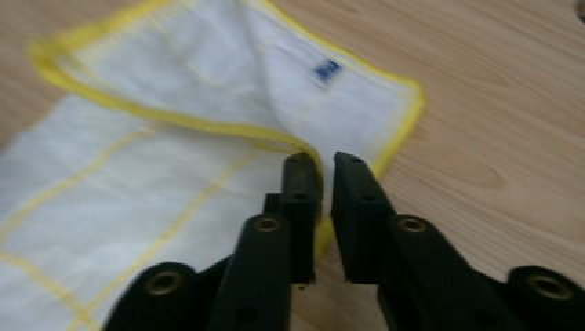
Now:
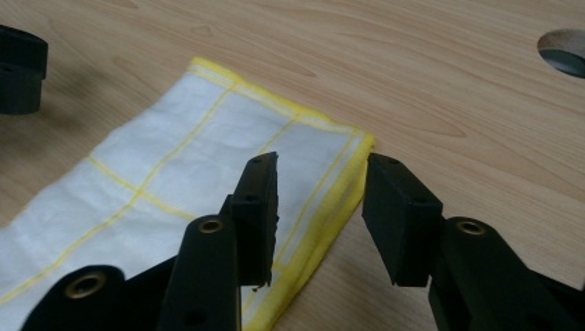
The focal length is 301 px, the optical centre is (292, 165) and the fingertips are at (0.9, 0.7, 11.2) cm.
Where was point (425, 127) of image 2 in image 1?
[469, 73]
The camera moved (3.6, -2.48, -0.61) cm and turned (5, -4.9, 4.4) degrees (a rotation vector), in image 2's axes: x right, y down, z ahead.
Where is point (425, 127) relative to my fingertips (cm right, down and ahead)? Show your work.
Match in image 1: (469, 73)
Lens distortion: small
Corrected for the turn = (469, 73) rotated by (-5, 4.9, -4.4) degrees = (493, 82)
Parallax in x = 493 - 425 = 68 px
Pixels from centre = 493 - 292 = 201 px
Depth = (focal length · move right - pixels from centre · move ahead) / parallax = (301 · 3.6 - 201 · (-0.61)) / 68 = (1083.6 - (-122.61)) / 68 = 1206.21 / 68 = 17.7 cm
Right of the camera = (x - centre x) · depth / focal length = (425 - 292) · 17.7 / 301 = 7.8 cm
Down from the camera = (y - centre y) · depth / focal length = (127 - 165) · 17.7 / 301 = -2.2 cm
Offset = (right, down, depth) - fingertips = (7.8, -2.2, 17.7) - (0.9, 0.7, 11.2) = (6.9, -2.9, 6.5) cm
Is that point where the fingertips would close? no
